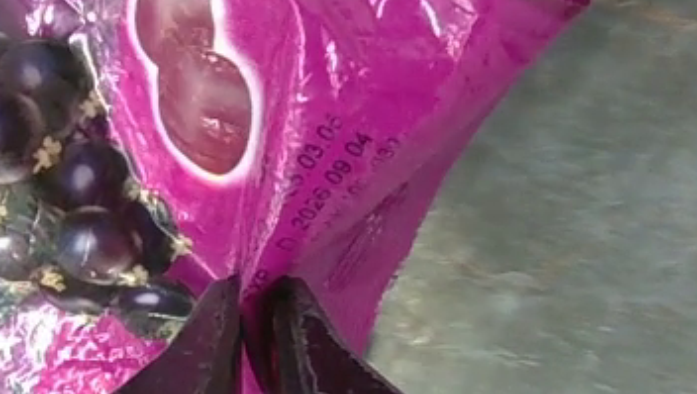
The estimated depth of point x=246, y=274 from the camera is 11.8 centimeters.
Point x=72, y=189 has a depth from the camera of 12.2 centimeters.
The estimated distance from point x=254, y=113 to point x=86, y=64 is 2.9 centimeters.
The camera sees point x=254, y=113 at a depth of 11.1 centimeters.
Point x=410, y=50 appears at a camera distance of 10.4 centimeters.
Point x=379, y=268 is at a depth of 13.2 centimeters.
distance from point x=72, y=189 to point x=379, y=268 is roughly 4.7 centimeters
